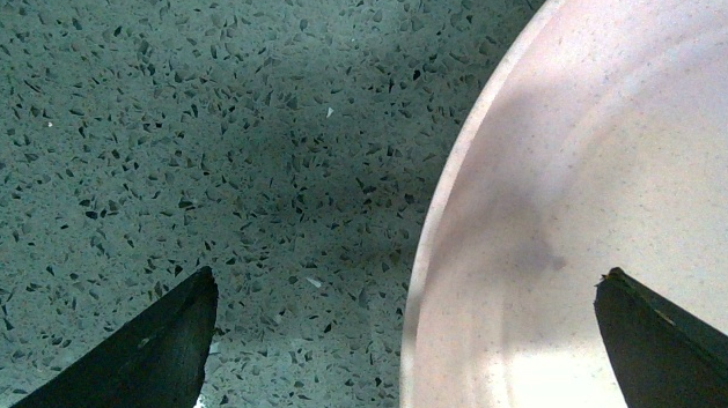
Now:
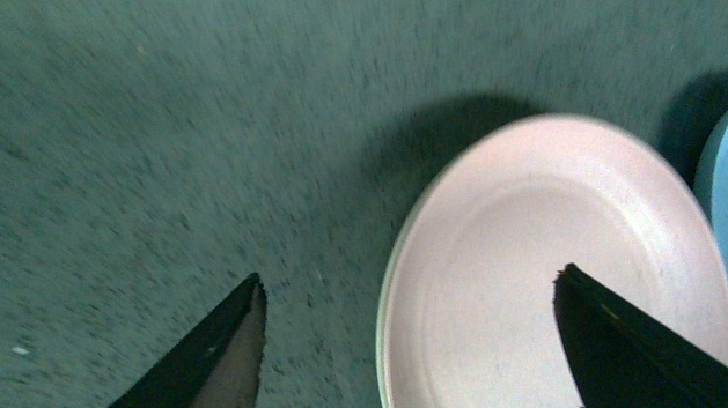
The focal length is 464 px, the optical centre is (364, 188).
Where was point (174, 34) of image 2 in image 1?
out of view
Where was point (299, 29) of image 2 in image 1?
out of view
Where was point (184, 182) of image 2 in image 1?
out of view
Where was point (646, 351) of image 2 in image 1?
on the gripper
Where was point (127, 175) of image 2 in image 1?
out of view
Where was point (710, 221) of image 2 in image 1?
out of view
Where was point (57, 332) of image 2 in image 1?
out of view
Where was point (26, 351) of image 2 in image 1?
out of view
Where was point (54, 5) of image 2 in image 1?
out of view
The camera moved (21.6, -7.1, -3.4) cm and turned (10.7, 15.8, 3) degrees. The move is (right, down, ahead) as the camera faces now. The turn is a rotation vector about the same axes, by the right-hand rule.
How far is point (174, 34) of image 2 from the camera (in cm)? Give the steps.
Match in image 1: out of view, so can't triangulate
Depth ~ 22.5 cm
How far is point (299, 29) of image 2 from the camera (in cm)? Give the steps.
Match in image 1: out of view, so can't triangulate
Depth ~ 24.7 cm
